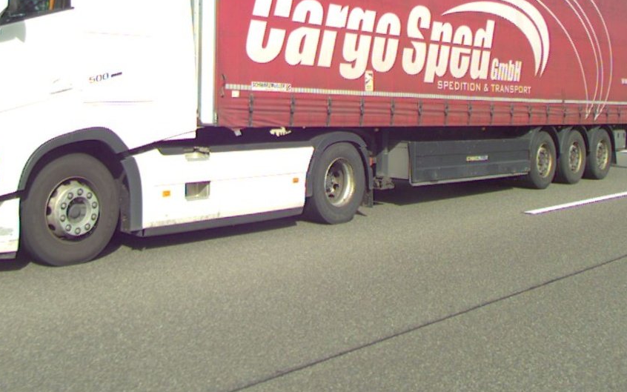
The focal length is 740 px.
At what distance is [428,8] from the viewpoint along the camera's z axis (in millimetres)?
10279

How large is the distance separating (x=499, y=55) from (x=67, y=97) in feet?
25.3

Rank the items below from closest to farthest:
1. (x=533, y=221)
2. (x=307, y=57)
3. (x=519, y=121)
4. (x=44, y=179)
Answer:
(x=44, y=179)
(x=307, y=57)
(x=533, y=221)
(x=519, y=121)

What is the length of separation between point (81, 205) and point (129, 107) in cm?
98

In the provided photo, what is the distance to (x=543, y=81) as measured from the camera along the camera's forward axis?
13.1 meters

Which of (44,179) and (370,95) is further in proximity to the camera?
(370,95)

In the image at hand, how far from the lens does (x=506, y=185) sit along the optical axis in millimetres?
13496

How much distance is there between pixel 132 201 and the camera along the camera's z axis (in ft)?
22.2

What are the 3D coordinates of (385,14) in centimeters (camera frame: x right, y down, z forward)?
(93, -224, 951)

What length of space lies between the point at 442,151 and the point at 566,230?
2.25 meters

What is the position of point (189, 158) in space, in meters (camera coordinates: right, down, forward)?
(-1.23, -0.34, 7.26)

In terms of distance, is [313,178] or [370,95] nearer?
[313,178]

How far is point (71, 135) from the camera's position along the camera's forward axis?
6.22 m

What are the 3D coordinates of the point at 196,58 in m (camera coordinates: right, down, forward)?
(-1.17, -1.32, 7.27)

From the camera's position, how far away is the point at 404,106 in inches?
392

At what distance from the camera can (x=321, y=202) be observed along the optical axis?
30.3 ft

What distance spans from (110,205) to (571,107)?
983 centimetres

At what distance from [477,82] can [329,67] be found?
3467 millimetres

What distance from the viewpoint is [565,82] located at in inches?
536

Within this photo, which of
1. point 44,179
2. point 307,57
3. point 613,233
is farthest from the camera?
point 613,233

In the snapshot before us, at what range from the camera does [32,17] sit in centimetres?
589

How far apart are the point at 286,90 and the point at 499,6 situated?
16.7 feet

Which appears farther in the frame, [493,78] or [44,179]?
[493,78]
